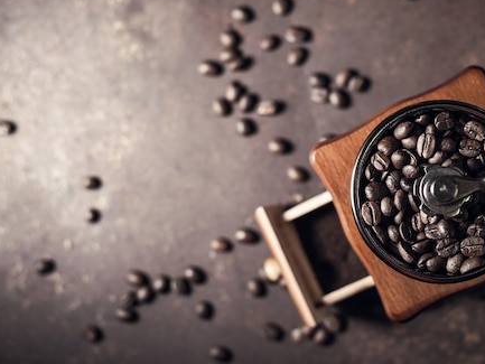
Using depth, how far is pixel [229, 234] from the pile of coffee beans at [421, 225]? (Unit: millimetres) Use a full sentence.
Pixel [229, 234] and the pile of coffee beans at [421, 225] sit about 207 millimetres from each other.
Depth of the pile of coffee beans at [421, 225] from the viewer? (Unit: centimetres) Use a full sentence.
In camera coordinates, the pile of coffee beans at [421, 225] has a depth of 42.5 centimetres.
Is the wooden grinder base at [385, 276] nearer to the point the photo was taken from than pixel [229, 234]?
Yes.
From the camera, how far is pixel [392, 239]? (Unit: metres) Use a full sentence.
The camera sees pixel [392, 239] at a depth of 0.423 metres.
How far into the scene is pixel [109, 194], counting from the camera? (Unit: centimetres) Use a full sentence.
Pixel [109, 194] has a depth from the camera of 60.5 centimetres.
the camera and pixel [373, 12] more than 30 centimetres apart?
Yes.
